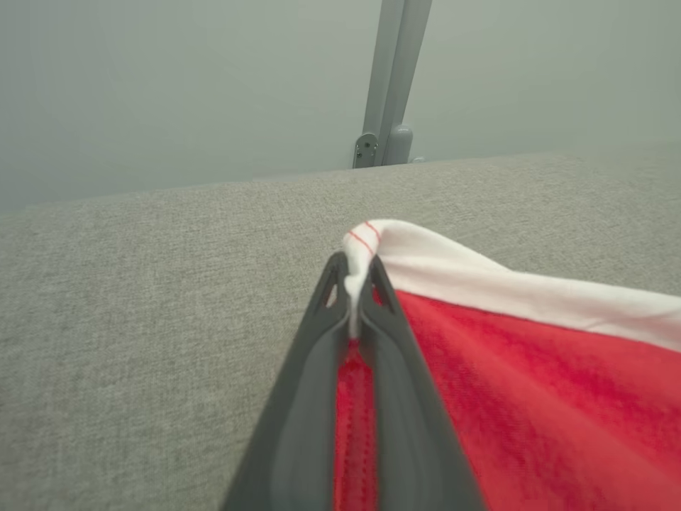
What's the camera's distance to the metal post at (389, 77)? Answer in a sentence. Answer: The metal post at (389, 77) lies at roughly 425 millimetres from the camera.
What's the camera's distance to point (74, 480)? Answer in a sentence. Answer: Point (74, 480) lies at roughly 90 millimetres from the camera.
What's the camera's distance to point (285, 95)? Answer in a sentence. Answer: Point (285, 95) lies at roughly 397 millimetres from the camera.
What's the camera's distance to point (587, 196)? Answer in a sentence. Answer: Point (587, 196) lies at roughly 214 millimetres from the camera.
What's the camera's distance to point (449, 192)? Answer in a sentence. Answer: Point (449, 192) lies at roughly 204 millimetres from the camera.
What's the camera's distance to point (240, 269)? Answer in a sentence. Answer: Point (240, 269) lies at roughly 147 millimetres from the camera.
